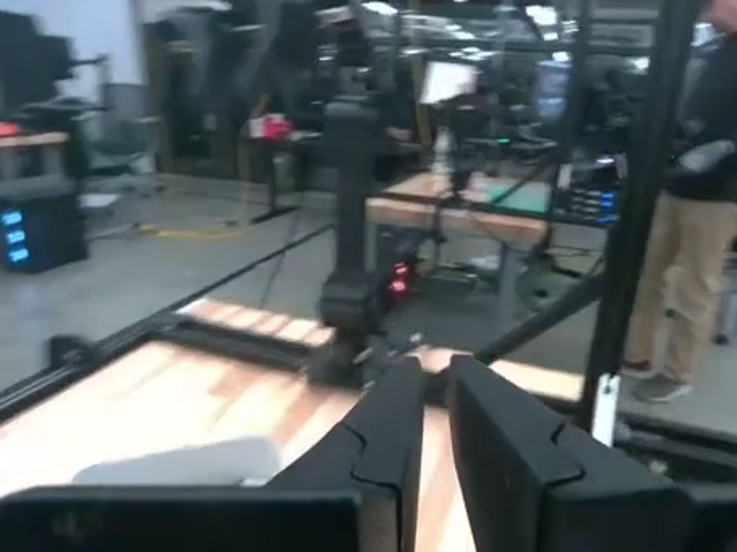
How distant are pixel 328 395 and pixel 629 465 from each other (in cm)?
75.4

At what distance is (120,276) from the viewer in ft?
12.082

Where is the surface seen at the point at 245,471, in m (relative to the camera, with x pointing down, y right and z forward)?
(0.211, -0.132, 0.565)

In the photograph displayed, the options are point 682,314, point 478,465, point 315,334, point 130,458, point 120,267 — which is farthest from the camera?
point 120,267

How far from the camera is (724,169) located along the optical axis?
1.843 meters

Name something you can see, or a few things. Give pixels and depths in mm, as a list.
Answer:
- person (713, 183): 1881 mm

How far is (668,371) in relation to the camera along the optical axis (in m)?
2.363

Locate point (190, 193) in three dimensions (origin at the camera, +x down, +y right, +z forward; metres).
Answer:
(-0.925, -1.990, 5.990)

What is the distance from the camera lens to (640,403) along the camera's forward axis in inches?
90.59

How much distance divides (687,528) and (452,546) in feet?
1.862

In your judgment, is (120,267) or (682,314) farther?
(120,267)

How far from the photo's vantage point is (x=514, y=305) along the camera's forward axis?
2.014m

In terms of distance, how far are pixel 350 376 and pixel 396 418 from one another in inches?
29.49

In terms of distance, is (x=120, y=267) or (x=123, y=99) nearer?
(x=120, y=267)

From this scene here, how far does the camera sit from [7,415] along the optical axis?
0.708 meters

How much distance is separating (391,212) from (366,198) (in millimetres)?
1307

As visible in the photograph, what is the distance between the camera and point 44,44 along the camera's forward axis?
4.119 meters

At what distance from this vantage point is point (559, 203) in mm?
2082
